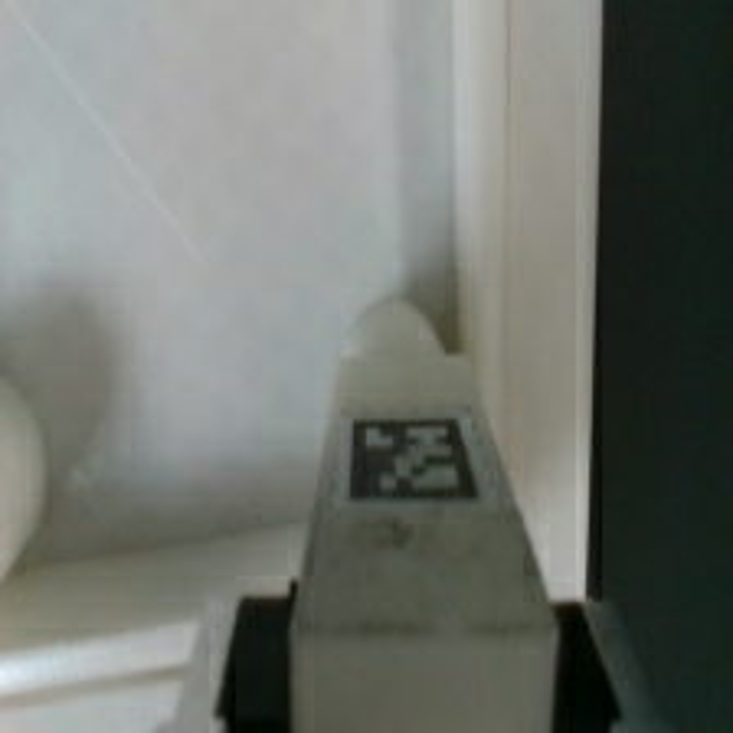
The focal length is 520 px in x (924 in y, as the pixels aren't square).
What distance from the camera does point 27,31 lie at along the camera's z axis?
129 mm

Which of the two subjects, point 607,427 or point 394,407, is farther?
point 607,427

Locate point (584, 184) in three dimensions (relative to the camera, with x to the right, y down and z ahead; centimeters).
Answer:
(4.8, -2.2, 11.7)

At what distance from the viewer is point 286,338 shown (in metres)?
0.145

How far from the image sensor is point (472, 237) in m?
0.123

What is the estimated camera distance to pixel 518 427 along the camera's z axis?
4.93 inches

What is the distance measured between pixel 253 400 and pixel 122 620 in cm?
4.5

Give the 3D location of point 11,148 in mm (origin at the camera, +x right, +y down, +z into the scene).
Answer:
(-93, -31, 133)

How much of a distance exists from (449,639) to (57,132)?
0.127 meters

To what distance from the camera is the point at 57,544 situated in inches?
5.94

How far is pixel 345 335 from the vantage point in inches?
5.71

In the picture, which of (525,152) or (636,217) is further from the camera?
(636,217)

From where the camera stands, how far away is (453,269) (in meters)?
0.144

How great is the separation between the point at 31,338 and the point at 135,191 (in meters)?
0.038

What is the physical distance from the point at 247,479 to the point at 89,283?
2.03 inches

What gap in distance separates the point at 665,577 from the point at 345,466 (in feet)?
0.430

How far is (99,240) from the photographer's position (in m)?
0.138

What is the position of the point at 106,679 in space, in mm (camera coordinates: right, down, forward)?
(-67, 45, 131)

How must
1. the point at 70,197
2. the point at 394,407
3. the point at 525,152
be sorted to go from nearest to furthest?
the point at 394,407, the point at 525,152, the point at 70,197

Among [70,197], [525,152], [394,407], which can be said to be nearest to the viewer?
[394,407]

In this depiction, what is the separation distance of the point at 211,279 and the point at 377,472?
0.078m

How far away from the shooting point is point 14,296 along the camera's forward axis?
0.140m

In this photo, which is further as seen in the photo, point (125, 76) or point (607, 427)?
point (607, 427)
